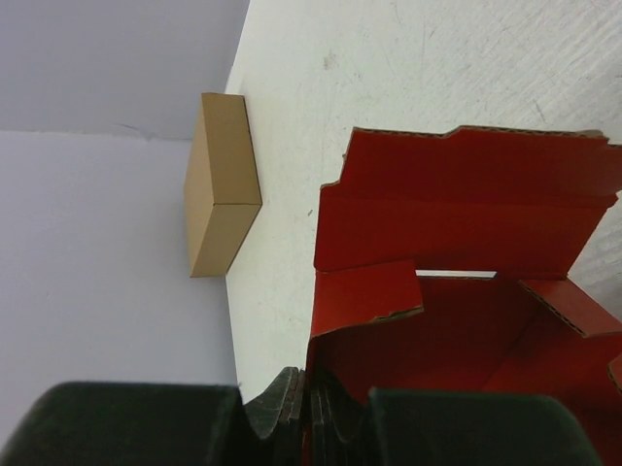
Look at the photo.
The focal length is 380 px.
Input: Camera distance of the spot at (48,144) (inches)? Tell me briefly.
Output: From the lens, the spot at (48,144) is about 28.7 inches away.
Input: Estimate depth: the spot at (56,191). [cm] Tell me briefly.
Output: The distance between the lens and the spot at (56,191) is 69.8 centimetres.
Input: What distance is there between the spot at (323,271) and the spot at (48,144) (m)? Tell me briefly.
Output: Between the spot at (323,271) and the spot at (48,144), the distance is 0.819 metres.
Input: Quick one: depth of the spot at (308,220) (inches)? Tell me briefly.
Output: Seen from the camera, the spot at (308,220) lies at a depth of 13.9 inches.
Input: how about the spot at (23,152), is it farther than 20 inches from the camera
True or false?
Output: true
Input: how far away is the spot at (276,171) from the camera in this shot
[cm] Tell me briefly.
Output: From the lens, the spot at (276,171) is about 43.2 centimetres away.
